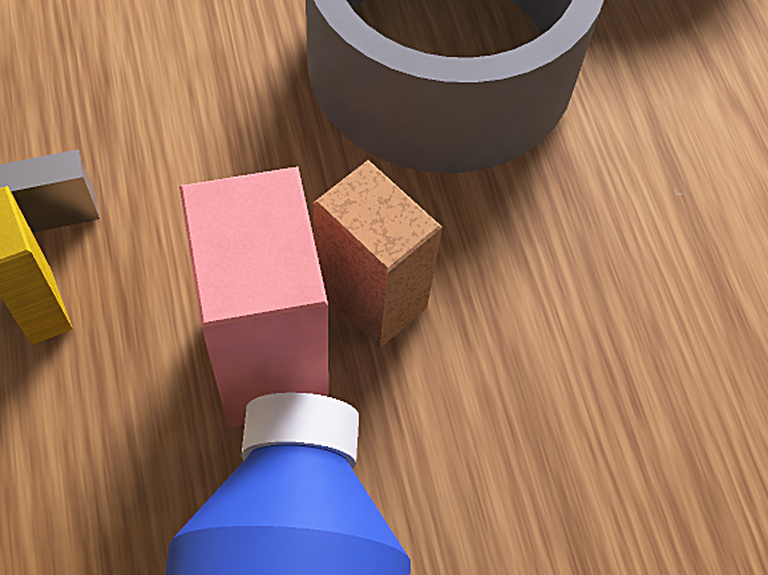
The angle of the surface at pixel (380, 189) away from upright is 90 degrees.
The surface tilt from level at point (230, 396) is 90 degrees.
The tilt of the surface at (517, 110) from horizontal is 90 degrees.
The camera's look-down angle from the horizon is 63 degrees.
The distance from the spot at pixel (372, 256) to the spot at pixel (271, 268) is 3.6 cm.
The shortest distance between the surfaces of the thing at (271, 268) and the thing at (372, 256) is 0.4 cm.
